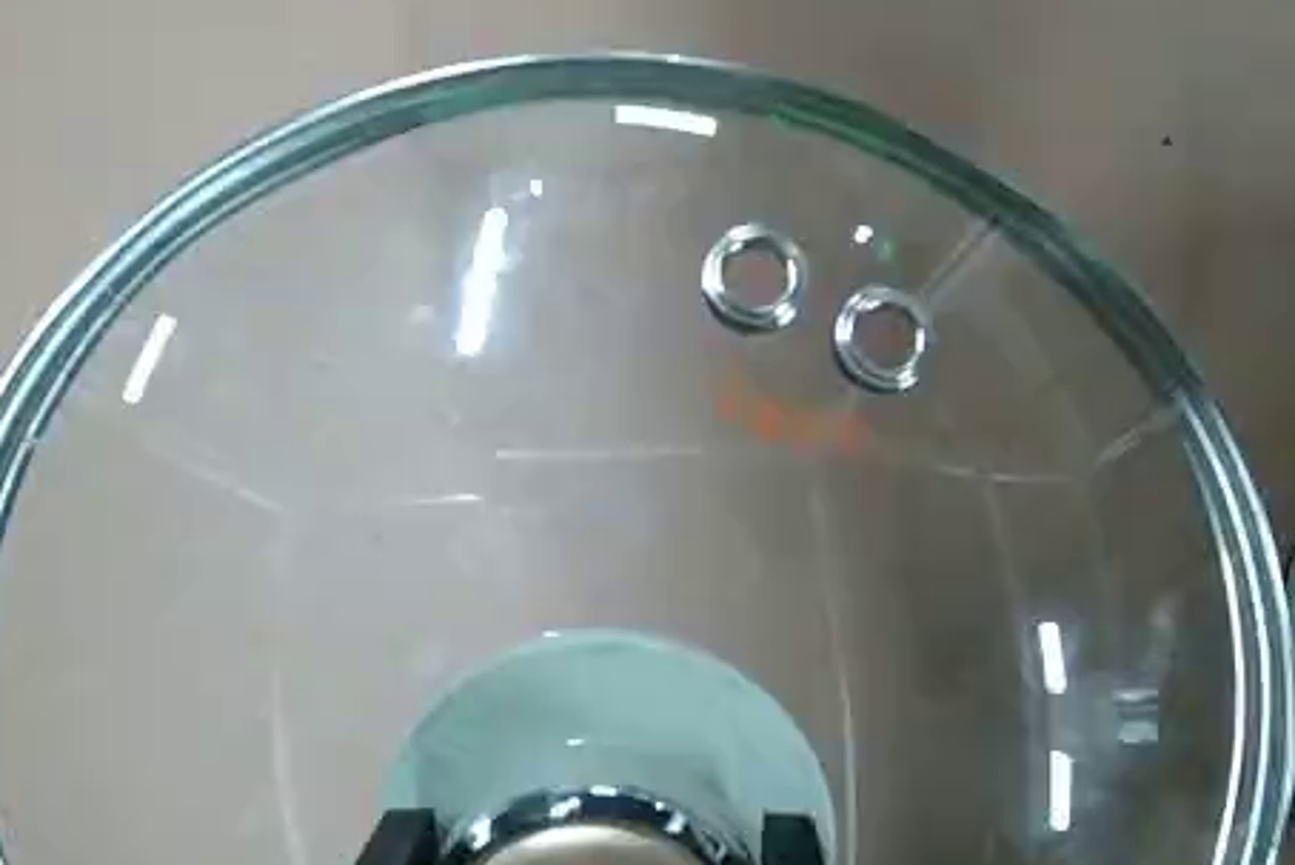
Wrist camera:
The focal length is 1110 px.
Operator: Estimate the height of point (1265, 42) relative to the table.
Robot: Its height is 0.0 inches.
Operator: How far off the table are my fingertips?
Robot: The drop is 10.0 inches.
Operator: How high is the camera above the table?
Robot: The camera is at 15.2 inches.
